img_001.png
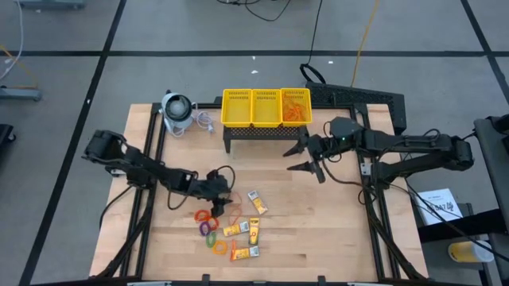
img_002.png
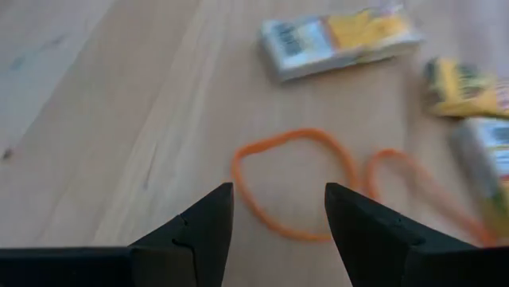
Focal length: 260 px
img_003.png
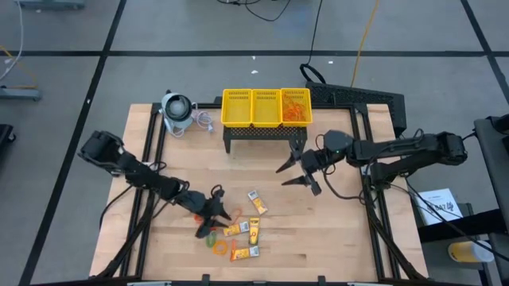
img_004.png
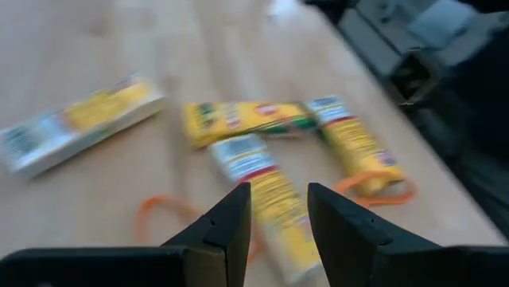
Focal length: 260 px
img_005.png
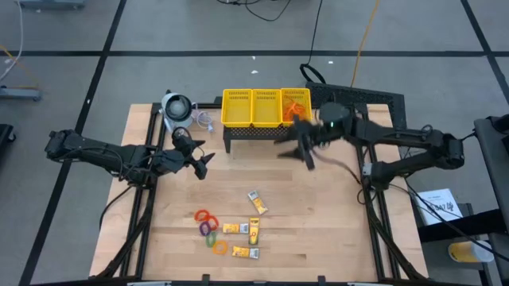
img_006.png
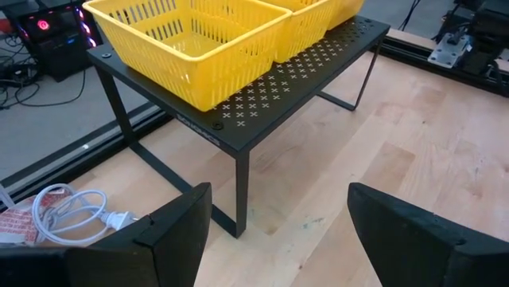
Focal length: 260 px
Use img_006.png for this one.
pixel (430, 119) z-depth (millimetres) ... 462
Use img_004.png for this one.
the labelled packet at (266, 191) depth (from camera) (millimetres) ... 156
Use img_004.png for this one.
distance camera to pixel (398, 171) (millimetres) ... 187
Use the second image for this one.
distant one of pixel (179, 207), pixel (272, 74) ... pixel (272, 74)
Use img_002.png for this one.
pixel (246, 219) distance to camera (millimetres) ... 119
